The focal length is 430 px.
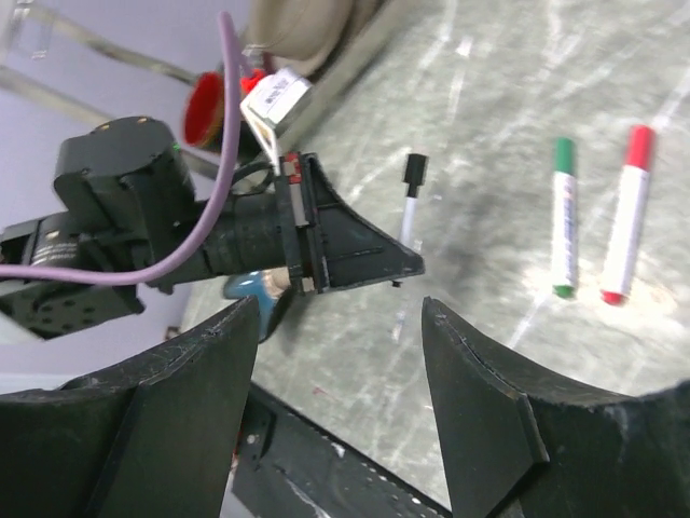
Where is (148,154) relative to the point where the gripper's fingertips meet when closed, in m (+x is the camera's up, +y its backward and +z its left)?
(0.075, -0.084, 0.108)

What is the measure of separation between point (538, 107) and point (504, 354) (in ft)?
1.063

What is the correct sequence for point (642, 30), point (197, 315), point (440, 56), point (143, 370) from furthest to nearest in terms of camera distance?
point (197, 315) > point (440, 56) > point (642, 30) > point (143, 370)

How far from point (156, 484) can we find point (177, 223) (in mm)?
220

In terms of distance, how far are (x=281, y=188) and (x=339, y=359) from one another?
0.232 m

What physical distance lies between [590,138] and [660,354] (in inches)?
6.36

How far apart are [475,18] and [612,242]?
28.3 cm

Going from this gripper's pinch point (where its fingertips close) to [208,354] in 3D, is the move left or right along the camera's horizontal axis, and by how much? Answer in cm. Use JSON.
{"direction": "left", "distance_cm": 2.8}

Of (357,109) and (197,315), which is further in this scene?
(197,315)

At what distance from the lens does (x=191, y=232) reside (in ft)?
0.842

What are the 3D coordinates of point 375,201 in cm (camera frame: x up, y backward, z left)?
(6.2, -47.4, -2.5)

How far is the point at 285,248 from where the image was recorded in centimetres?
28.6

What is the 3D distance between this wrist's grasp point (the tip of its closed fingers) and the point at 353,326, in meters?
0.306

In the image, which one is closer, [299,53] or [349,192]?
[349,192]

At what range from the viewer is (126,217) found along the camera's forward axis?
250 mm

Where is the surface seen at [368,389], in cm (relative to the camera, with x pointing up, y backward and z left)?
(-12.9, -41.5, -1.5)

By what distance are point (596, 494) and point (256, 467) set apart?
0.522m

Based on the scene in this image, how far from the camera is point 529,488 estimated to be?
64mm

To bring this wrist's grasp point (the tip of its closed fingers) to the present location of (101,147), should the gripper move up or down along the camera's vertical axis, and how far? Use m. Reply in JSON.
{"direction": "up", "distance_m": 0.080}

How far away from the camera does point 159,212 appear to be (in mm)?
252

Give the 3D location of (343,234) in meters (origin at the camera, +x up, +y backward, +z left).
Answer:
(0.016, -0.310, 0.007)

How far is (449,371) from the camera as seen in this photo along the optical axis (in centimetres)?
10.6

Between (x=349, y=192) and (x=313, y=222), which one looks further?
(x=349, y=192)

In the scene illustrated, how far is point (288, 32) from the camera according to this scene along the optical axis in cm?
51.0

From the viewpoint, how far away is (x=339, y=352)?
0.456 metres

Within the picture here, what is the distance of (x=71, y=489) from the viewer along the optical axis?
0.057m

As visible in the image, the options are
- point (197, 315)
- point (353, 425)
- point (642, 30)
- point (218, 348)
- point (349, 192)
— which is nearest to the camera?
point (218, 348)
